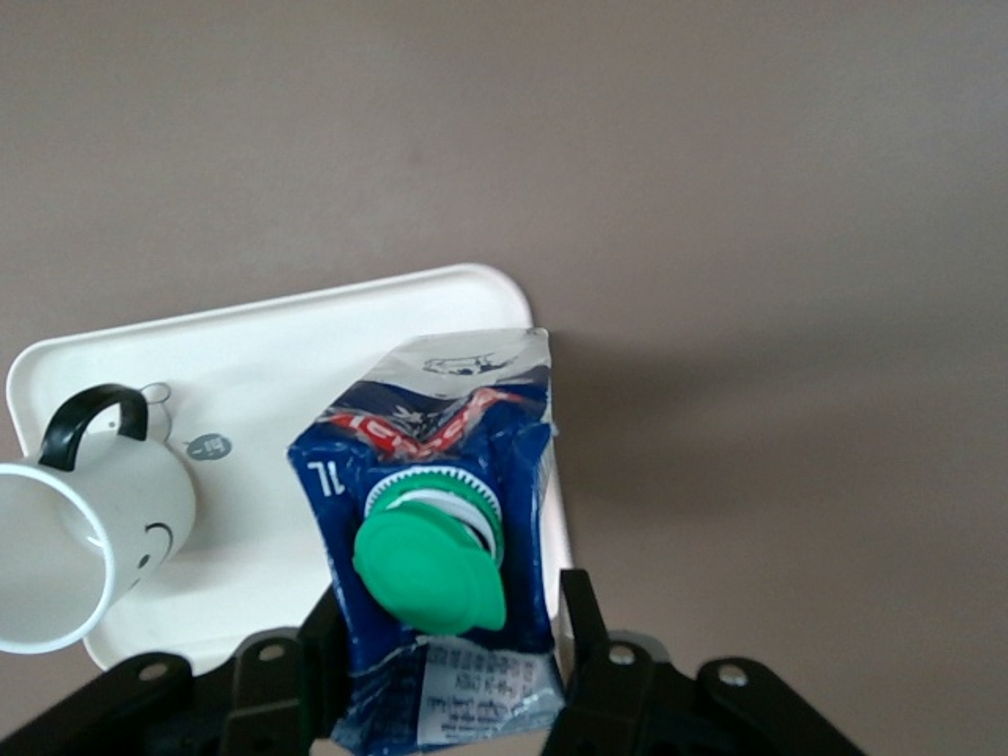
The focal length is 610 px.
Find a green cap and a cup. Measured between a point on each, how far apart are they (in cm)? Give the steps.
Green cap: pixel (421, 563), depth ≈ 12.4 cm
Cup: pixel (96, 511), depth ≈ 26.8 cm
Offset in the image plane ≈ 16.6 cm
Depth offset = 26.8 − 12.4 = 14.4 cm
Distance = √(offset in the image plane² + depth offset²) = √(16.6² + 14.4²) = 22.0 cm
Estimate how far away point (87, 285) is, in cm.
34.8
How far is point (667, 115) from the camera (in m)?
0.327
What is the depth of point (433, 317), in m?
0.340
